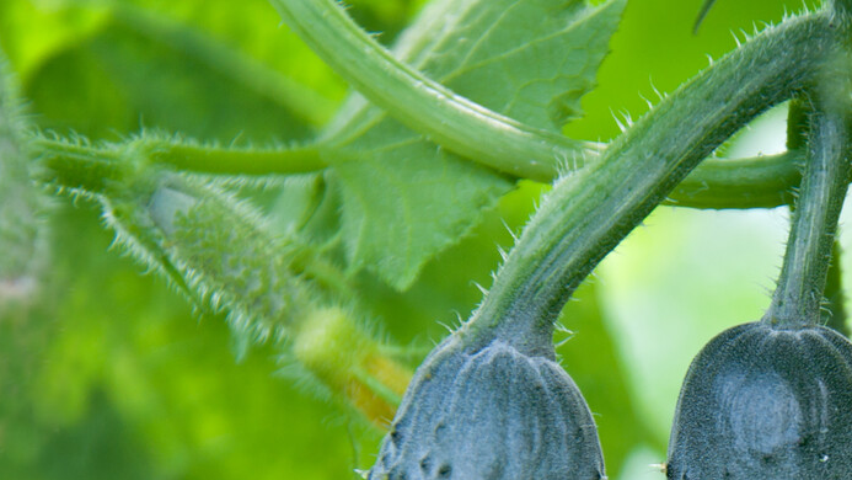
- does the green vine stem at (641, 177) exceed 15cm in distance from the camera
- Yes.
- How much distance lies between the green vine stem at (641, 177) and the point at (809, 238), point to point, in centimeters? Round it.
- Approx. 2cm.
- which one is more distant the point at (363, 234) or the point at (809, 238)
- The point at (363, 234).
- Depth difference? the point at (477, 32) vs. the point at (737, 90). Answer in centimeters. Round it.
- Approx. 8cm.
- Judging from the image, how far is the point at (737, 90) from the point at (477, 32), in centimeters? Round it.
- Approx. 9cm.
